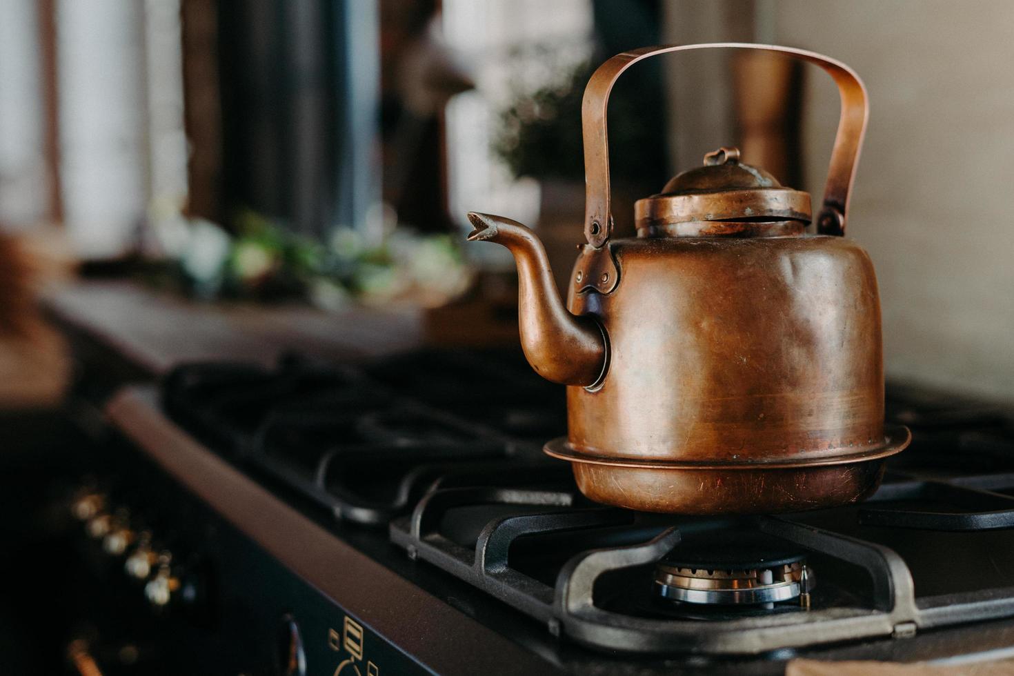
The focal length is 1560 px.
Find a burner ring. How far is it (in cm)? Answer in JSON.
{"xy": [732, 583], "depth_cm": 81.7}
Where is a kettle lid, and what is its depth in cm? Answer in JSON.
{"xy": [724, 203], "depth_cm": 85.9}
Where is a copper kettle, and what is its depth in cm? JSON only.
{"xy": [712, 332], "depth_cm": 83.2}
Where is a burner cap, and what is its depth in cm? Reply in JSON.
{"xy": [732, 570], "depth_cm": 82.2}
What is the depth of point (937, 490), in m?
0.977
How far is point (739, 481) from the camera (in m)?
0.833
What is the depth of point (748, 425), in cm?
83.0
